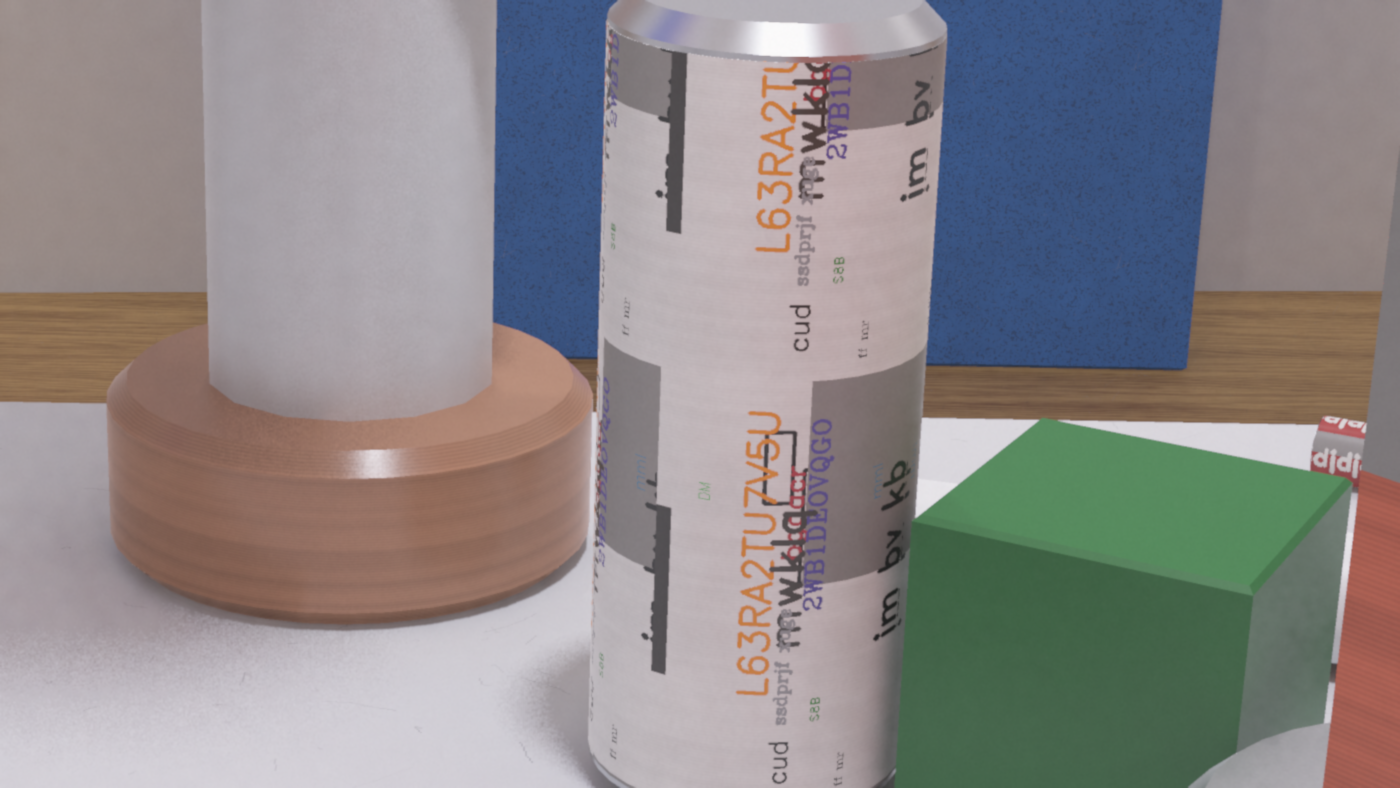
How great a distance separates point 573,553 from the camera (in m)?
0.566

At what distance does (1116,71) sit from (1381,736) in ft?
7.948

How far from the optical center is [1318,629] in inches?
18.61

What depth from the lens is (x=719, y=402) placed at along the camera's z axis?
44.0 centimetres

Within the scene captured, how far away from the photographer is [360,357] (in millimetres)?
540

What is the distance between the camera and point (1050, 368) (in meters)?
2.672

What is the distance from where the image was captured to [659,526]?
0.452 m

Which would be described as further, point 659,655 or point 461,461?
point 461,461

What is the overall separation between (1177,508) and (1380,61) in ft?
8.223

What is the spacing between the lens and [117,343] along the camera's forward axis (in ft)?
8.668

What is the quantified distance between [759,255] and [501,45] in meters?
2.138

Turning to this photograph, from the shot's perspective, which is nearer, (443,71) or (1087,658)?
(1087,658)

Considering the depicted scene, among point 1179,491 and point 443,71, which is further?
point 443,71

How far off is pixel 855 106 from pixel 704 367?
4.7 cm

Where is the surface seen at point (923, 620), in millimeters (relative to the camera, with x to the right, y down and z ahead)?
(36, 36, 456)

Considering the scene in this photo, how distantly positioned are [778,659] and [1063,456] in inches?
2.49

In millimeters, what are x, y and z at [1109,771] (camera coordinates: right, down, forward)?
(64, 59, 448)

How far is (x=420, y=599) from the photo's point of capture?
538 mm

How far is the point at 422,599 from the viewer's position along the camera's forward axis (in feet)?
1.765

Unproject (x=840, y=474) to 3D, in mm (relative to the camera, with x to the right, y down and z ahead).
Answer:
(22, 13, 447)

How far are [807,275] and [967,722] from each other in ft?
0.260
